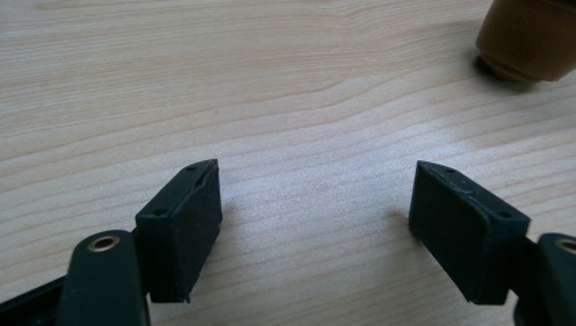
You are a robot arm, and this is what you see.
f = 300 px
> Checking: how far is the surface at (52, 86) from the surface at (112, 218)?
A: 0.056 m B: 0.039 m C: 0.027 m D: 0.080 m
D
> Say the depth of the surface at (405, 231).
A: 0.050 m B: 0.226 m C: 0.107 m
C
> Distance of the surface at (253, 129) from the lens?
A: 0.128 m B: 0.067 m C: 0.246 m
A
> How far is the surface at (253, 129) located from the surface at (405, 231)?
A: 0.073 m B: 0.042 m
A
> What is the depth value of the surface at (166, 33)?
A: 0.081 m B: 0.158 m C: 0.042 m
B
